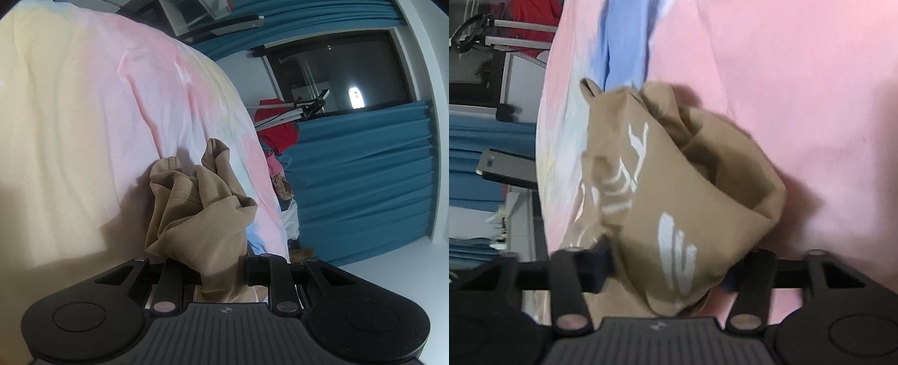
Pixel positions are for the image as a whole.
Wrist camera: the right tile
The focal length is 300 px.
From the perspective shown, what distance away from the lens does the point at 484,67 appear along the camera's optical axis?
1.551 metres

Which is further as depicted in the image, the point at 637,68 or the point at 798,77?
the point at 637,68

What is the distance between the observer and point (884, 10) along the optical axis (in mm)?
73

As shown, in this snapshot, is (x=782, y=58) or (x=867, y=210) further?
(x=782, y=58)

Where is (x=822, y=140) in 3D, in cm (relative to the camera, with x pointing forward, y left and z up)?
(10.4, -5.7, 1.5)

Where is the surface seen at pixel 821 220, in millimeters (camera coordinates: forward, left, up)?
(105, -58, -15)

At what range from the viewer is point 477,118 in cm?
151.4

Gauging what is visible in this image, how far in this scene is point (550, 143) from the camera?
617mm

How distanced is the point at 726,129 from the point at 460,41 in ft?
3.998

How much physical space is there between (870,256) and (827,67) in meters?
0.072

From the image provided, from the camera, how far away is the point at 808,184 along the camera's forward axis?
0.359 ft

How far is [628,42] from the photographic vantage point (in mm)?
281

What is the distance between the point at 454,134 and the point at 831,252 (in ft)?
6.585

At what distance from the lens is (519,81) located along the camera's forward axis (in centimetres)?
157.8

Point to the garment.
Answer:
[679,198]

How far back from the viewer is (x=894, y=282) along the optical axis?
0.078 m

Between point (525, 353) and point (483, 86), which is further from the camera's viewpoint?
point (483, 86)
